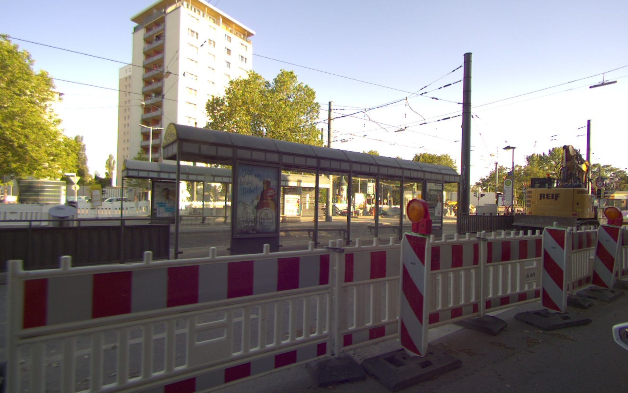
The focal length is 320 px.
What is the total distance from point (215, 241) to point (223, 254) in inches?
159

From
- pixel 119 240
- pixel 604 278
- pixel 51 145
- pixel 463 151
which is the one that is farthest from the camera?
pixel 51 145

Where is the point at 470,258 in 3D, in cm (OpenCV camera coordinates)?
(183, 68, 383)

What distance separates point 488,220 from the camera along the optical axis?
52.9 feet

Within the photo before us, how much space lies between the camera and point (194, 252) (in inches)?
323

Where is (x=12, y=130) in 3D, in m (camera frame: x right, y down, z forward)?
(-27.30, -5.86, 28.89)

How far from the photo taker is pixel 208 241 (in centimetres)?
1172

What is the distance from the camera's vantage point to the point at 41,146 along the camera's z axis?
3109 cm

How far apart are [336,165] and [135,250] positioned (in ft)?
19.2

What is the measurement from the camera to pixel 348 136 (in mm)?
23557

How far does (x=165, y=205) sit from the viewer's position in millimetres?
16817

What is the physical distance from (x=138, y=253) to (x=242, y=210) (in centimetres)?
247

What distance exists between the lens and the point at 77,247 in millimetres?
6168

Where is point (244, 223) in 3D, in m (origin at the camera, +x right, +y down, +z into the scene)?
(-1.82, 0.59, 8.17)

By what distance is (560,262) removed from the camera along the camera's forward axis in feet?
13.5

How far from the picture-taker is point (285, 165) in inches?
426

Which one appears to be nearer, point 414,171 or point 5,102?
point 414,171

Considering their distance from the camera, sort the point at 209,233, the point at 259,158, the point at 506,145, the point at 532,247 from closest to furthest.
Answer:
the point at 532,247
the point at 259,158
the point at 209,233
the point at 506,145

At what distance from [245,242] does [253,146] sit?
238 centimetres

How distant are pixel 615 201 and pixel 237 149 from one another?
40928mm

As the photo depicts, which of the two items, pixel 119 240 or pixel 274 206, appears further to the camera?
pixel 274 206

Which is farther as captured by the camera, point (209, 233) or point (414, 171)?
point (209, 233)

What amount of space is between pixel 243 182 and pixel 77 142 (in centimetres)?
3914
